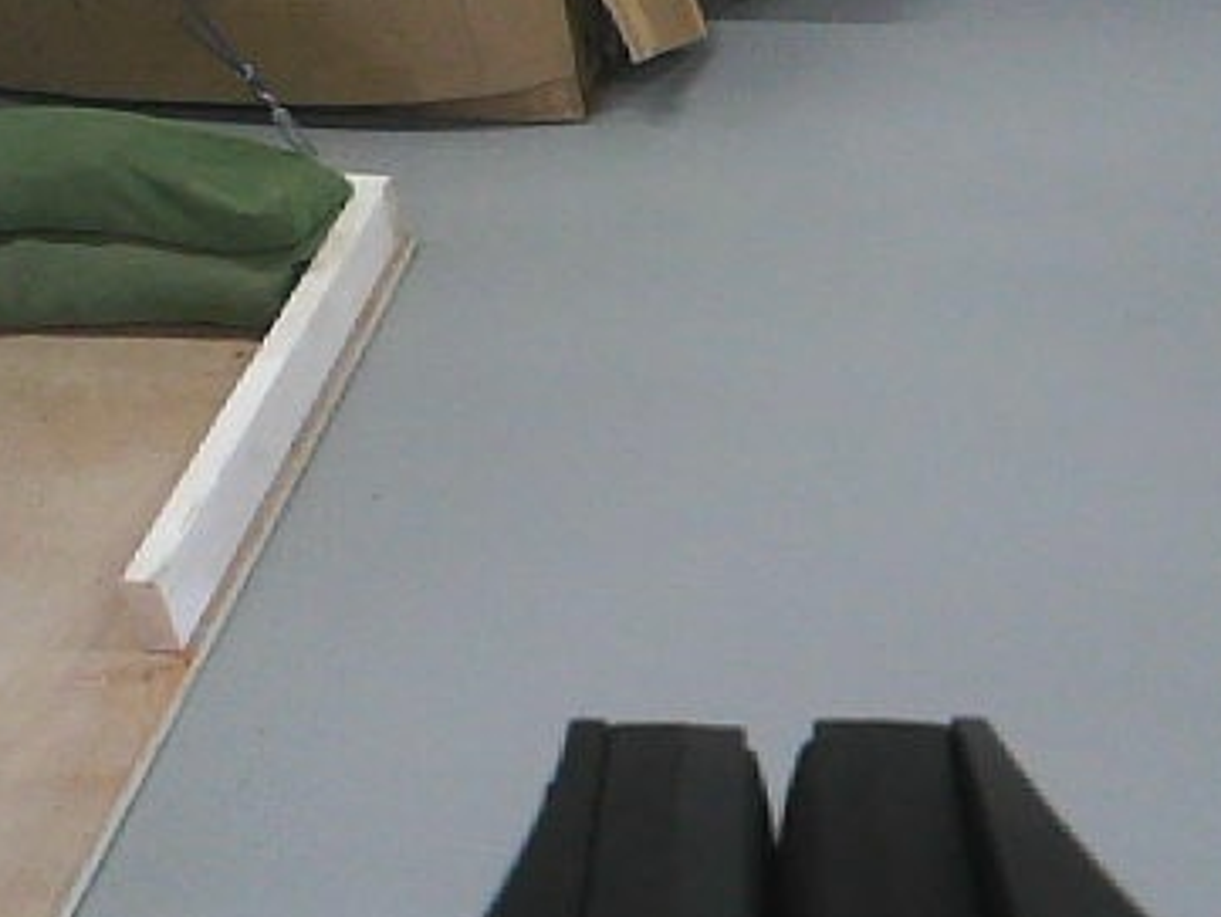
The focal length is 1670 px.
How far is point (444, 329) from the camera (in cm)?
177.8
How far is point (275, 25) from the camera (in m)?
2.049
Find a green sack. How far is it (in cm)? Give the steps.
Pixel: (120, 174)
Endpoints: (92, 230), (99, 109)
Size in pixels = √((99 - 92)² + (230 - 109)²) = 121 px
Physical size ≈ 12.8 cm
Distance = focal length · physical size / size in pixels = 1670 · 12.8 / 121 = 176.7 cm
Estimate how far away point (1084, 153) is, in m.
2.054
